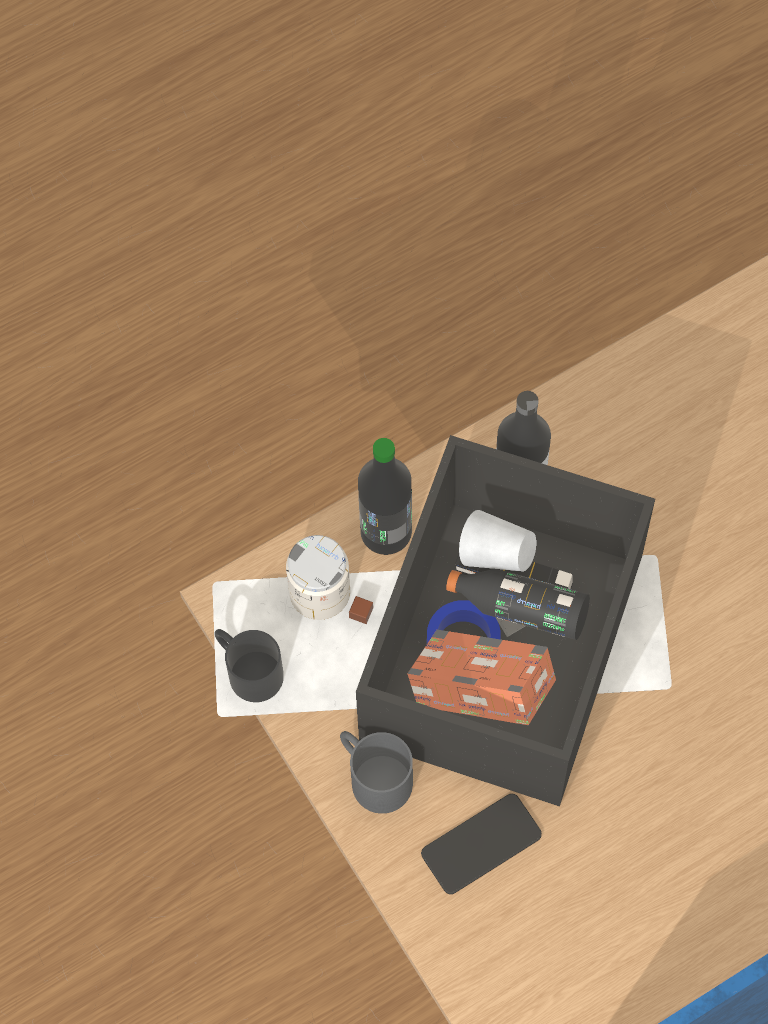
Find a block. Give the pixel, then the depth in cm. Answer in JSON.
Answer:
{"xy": [361, 610], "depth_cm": 359.0}

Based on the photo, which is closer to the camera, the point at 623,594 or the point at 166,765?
the point at 623,594

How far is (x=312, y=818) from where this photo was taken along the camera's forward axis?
4.245 meters

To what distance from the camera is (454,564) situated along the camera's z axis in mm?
3642

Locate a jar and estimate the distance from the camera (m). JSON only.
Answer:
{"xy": [318, 577], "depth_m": 3.507}

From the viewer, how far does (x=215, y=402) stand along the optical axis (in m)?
4.548

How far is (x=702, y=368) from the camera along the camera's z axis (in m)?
3.763

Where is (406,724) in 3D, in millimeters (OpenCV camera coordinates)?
(31, 291, 3397)

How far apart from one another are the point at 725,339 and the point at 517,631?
574 mm

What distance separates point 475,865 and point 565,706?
0.881 feet

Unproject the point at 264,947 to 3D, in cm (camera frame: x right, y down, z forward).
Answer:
(-20.0, 73.0, 416.0)

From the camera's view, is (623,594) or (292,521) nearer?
(623,594)

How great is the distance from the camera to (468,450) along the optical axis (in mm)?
3480

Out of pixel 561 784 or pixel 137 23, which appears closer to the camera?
pixel 561 784

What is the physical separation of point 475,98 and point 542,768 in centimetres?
182.7

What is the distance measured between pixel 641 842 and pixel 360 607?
523mm

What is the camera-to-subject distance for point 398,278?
182.77 inches

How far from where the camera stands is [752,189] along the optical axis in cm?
470.7

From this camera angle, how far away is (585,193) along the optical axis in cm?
470.7
